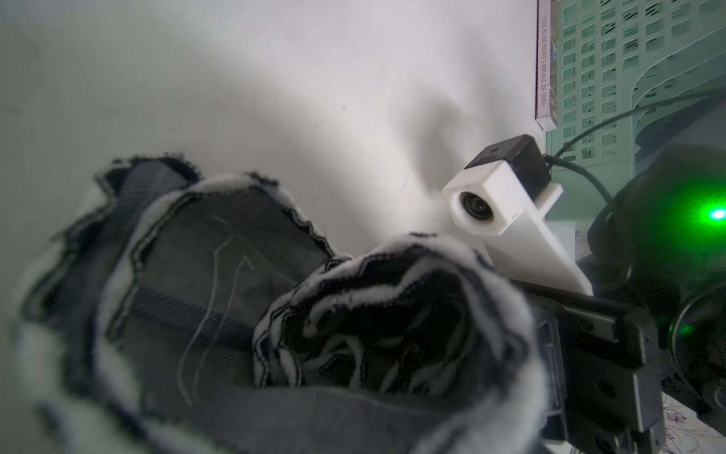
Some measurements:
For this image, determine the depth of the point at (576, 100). Seen from the camera, the point at (576, 100) lies at a depth of 35.4 cm.
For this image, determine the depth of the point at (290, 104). Seen from the camera, the point at (290, 104) lies at a depth of 9.5 cm.
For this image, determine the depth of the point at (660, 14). Seen from the camera, the point at (660, 14) lies at a depth of 31.2 cm.
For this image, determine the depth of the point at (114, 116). Seen from the camera, the point at (114, 116) lies at a depth of 6.4 cm.
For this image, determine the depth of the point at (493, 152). Seen from the camera, the point at (493, 152) lies at a depth of 13.6 cm.
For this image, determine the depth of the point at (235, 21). Seen from the camera, the point at (235, 21) lies at a depth of 8.2 cm.
